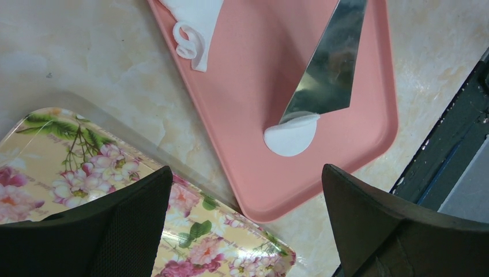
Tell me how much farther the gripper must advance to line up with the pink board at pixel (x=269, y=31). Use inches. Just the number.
5.5

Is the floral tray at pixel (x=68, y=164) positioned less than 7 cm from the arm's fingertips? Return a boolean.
False

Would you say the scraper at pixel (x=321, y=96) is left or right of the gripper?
right

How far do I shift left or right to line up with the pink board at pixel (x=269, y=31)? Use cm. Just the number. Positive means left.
-1.8

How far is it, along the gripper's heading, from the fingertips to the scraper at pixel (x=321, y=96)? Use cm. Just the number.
9.6

